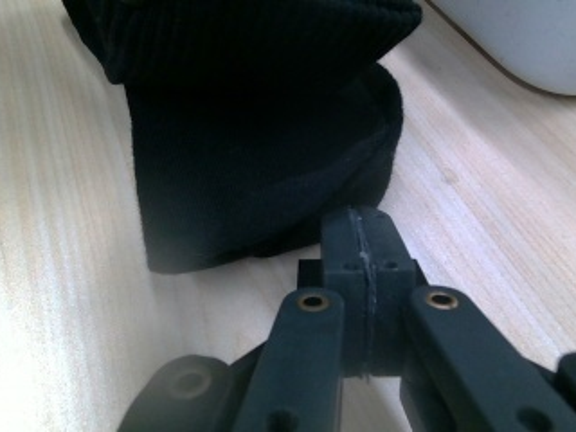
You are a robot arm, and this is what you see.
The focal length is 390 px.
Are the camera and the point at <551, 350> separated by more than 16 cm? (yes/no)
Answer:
No.
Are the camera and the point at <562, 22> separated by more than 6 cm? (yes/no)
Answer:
Yes.
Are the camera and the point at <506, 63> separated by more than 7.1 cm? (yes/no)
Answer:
Yes.
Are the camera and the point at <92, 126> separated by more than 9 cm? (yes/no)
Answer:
Yes.
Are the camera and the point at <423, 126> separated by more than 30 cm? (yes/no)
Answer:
No.
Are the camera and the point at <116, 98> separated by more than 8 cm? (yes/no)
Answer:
Yes.
